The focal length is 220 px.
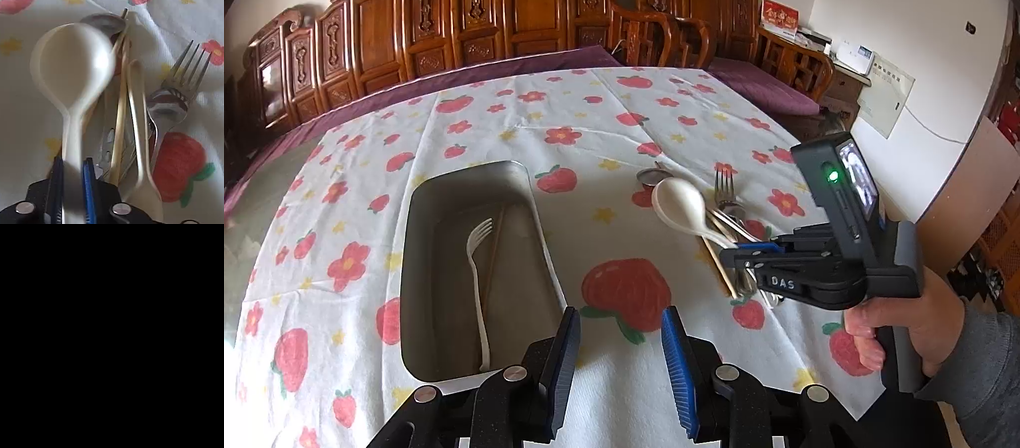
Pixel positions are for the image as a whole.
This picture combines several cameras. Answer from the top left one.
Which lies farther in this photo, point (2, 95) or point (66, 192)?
point (2, 95)

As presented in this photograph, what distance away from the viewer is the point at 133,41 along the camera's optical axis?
0.642 feet

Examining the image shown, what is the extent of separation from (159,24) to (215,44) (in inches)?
2.44

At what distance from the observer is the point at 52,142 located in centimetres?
14.5

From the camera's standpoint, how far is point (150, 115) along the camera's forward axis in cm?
15.7

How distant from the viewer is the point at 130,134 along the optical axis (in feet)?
0.493

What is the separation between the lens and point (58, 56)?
0.484 feet

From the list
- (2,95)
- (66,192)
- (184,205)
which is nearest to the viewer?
(66,192)

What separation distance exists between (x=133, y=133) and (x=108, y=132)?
0.017m

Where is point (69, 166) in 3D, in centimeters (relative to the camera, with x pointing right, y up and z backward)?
(-2.1, -2.9, -11.2)

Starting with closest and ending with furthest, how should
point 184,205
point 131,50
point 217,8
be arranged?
point 184,205 < point 131,50 < point 217,8

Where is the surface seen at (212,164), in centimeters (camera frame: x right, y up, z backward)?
(7.2, -3.6, -14.4)

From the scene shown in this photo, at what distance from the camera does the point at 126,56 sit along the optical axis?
7.26 inches

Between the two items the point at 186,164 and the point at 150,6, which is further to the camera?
the point at 150,6

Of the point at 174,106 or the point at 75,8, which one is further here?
the point at 75,8

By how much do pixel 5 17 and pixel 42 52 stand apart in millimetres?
112

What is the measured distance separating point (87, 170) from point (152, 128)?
6.3 centimetres

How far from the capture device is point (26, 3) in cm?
22.3

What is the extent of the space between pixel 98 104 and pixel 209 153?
0.289 ft

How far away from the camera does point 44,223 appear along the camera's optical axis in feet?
0.233

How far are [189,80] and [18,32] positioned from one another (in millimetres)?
165

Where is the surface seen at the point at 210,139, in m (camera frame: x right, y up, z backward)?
(0.073, -0.020, -0.153)

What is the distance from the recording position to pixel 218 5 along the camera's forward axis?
0.244m
